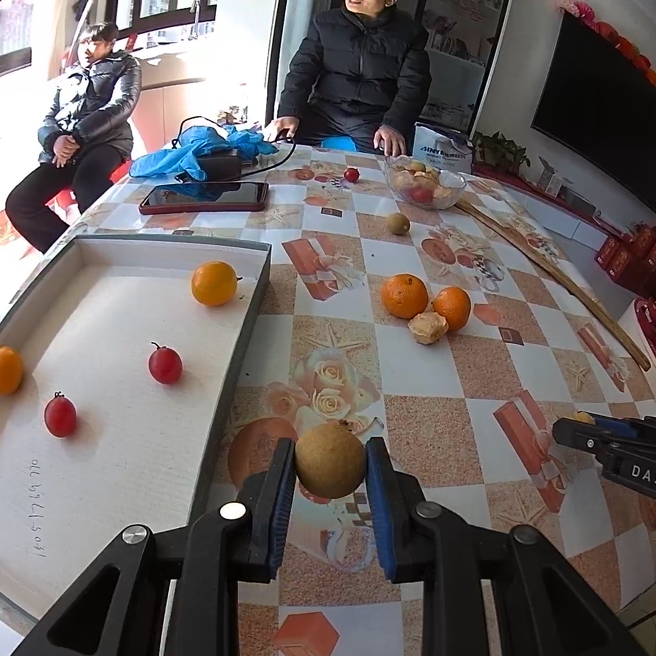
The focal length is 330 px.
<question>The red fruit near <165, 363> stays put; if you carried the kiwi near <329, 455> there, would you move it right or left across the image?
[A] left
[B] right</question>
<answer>[A]</answer>
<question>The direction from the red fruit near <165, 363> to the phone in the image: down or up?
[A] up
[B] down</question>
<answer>[A]</answer>
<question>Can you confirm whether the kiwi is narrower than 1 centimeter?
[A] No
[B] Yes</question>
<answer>[A]</answer>
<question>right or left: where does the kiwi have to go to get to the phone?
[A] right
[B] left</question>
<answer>[B]</answer>
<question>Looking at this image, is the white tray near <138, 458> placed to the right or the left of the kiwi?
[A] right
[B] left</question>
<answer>[B]</answer>
